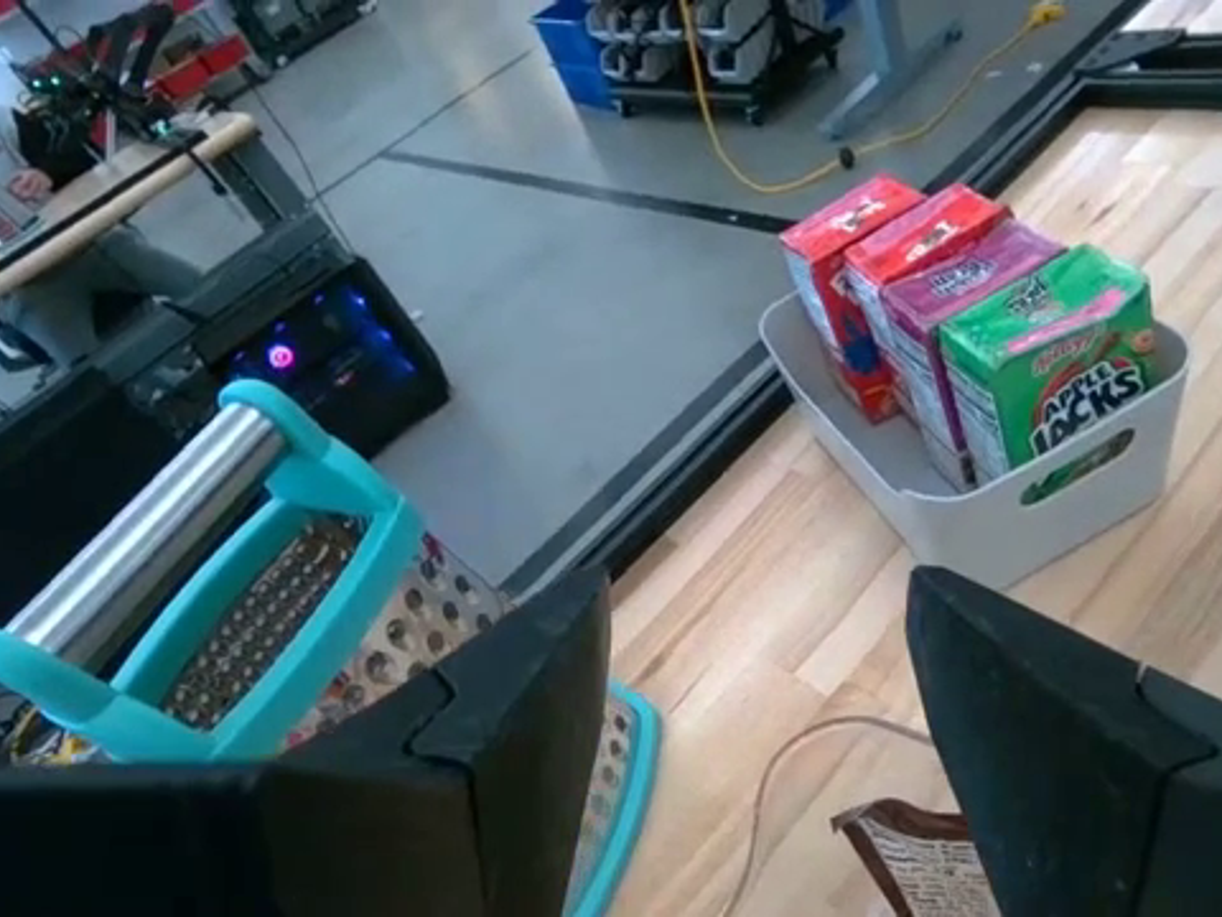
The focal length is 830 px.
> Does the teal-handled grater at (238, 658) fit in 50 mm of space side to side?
No.
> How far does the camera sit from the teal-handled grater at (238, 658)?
About 299 mm.
